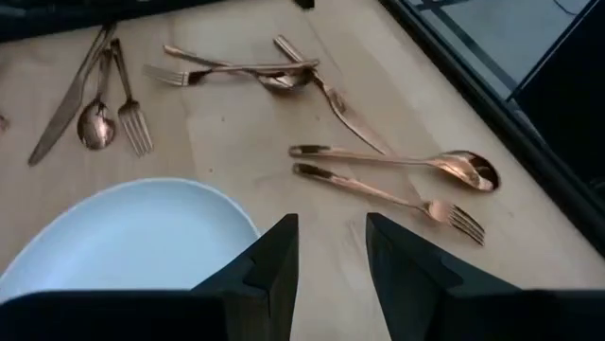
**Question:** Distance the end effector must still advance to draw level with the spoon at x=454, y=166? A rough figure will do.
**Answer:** Around 18 cm forward.

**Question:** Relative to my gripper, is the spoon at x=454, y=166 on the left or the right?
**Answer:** Looks like right.

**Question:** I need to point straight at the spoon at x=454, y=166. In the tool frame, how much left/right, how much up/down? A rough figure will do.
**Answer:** You'd move 13 cm right and 4 cm down.

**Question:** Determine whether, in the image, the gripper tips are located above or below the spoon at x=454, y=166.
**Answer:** In the image, the gripper tips are below the spoon at x=454, y=166.

